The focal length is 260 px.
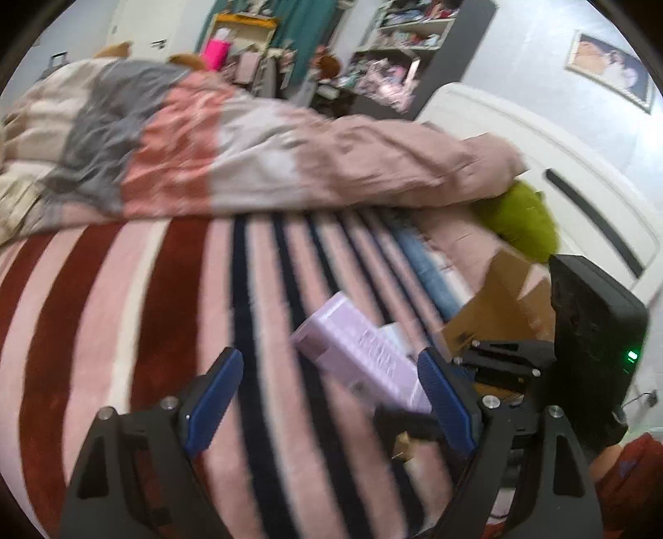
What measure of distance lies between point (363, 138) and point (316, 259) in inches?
11.87

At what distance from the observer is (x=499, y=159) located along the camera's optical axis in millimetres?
528

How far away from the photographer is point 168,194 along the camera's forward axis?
32.8 cm

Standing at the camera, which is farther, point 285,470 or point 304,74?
point 304,74

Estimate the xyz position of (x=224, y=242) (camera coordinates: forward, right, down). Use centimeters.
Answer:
(35.6, -16.0, -5.7)

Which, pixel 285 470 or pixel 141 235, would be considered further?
pixel 141 235

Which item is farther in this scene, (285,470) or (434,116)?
(434,116)

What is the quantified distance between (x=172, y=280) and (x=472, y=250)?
2.016 feet

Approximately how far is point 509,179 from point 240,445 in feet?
2.780

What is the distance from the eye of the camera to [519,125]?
710 millimetres

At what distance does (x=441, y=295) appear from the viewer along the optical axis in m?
0.469

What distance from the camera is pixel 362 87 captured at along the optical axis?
4.186 ft

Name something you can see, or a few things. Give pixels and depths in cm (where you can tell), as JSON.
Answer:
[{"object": "cardboard box", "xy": [502, 307], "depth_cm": 26.3}, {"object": "bunched quilt", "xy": [249, 145], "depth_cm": 38.1}, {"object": "white headboard", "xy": [580, 174]}, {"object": "green plush", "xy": [522, 220], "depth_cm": 58.2}]

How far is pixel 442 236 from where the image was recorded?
603 mm

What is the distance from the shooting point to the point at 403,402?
0.497 feet

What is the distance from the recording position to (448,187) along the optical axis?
0.568 m

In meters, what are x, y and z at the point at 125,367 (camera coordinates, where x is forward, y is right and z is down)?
(0.175, -0.198, 0.084)

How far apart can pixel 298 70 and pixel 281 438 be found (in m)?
2.838
